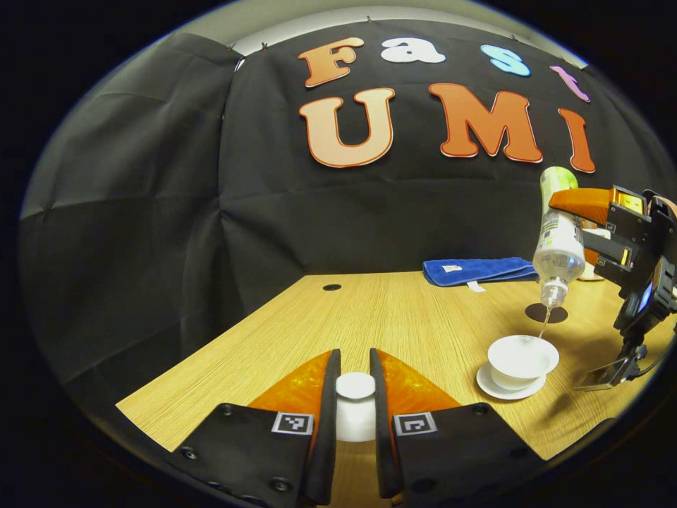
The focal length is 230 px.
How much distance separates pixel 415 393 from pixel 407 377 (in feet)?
0.06

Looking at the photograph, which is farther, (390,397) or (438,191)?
(438,191)

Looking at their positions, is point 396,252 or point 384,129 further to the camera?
point 396,252

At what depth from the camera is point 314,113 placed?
24.32 inches

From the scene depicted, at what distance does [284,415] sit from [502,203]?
2.454 feet

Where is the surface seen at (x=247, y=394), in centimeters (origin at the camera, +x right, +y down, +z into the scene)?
(-12.4, 20.7, 22.6)

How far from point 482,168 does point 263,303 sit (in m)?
0.92

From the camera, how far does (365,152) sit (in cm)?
62.5

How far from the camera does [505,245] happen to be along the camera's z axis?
0.59 m

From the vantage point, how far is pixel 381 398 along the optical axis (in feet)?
0.28

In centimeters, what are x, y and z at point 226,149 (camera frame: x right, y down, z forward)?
(-40.1, -41.5, 64.2)

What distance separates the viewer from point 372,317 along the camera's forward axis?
1.506 ft

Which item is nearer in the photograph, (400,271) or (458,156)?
(458,156)

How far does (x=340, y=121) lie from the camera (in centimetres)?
61.0

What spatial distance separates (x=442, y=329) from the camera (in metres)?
0.36

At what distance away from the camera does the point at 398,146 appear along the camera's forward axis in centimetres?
59.5

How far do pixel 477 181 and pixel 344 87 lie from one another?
55.7 cm

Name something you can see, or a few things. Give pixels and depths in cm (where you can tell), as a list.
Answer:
- folded blue cloth (475, 270): 57.5 cm
- dark round coaster (535, 312): 32.0 cm
- teacup lid (355, 406): 8.7 cm
- worktop (338, 317): 47.3 cm
- white teacup (522, 360)
